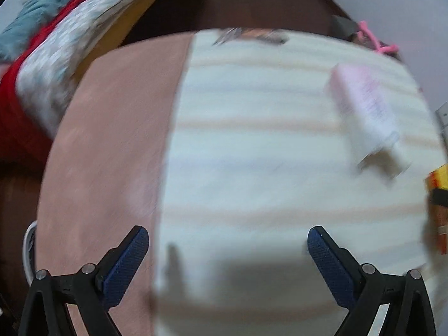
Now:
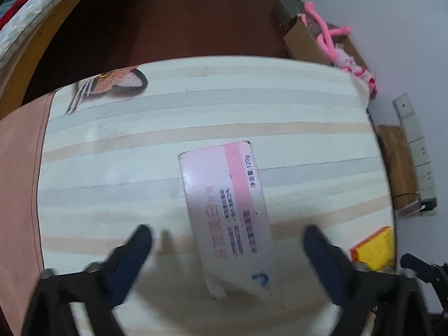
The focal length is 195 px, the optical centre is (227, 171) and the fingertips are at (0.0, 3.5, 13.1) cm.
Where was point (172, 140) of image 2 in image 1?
[316, 70]
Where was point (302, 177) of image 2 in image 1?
[392, 110]
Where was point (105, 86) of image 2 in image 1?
[252, 34]
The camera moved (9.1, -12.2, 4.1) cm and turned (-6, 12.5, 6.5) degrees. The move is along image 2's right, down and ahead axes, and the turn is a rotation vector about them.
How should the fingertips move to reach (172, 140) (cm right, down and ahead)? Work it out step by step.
Same point in image 1: (316, 70)
Lens distortion: too large to triangulate
Depth ~ 15.1 cm
Right of the camera = (x - centre x) * depth / focal length = (172 - 227) * 15.1 / 195 = -4.3 cm
Down from the camera = (y - centre y) * depth / focal length = (140 - 171) * 15.1 / 195 = -2.4 cm
From the fingertips = (right, down, depth) - fingertips = (-4.3, -2.4, 15.1) - (0.0, 3.5, 13.1) = (-4.3, -5.9, 2.0) cm
Between the fingers? no
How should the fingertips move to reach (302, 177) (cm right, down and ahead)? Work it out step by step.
Same point in image 1: (392, 110)
Lens distortion: too large to triangulate
Depth ~ 15.6 cm
Right of the camera ~ 6.3 cm
Down from the camera ~ 0.6 cm
From the fingertips = (right, down, depth) - fingertips = (6.3, 0.6, 15.6) - (0.0, 3.5, 13.1) = (6.3, -2.9, 2.5) cm
Between the fingers? no
